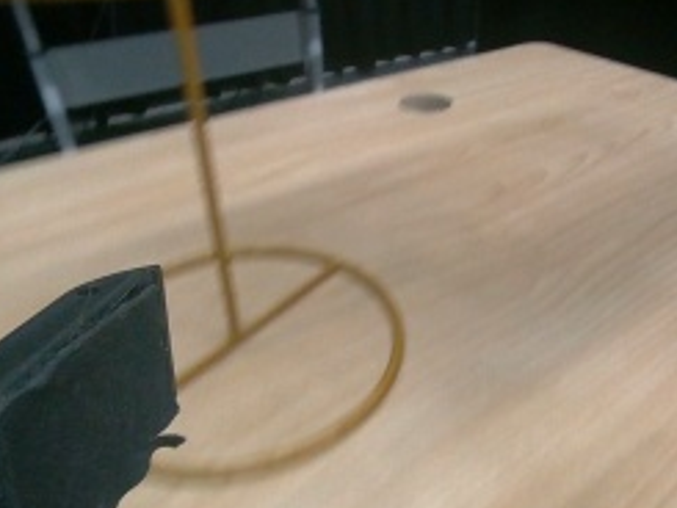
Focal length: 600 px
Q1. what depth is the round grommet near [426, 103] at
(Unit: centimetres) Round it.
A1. roughly 57 centimeters

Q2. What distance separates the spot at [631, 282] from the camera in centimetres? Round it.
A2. roughly 32 centimeters

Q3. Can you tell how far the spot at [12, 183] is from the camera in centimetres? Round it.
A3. roughly 47 centimeters

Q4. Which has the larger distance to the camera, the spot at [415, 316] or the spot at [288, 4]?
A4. the spot at [288, 4]

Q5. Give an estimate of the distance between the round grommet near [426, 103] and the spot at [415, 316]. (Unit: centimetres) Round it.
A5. roughly 32 centimeters

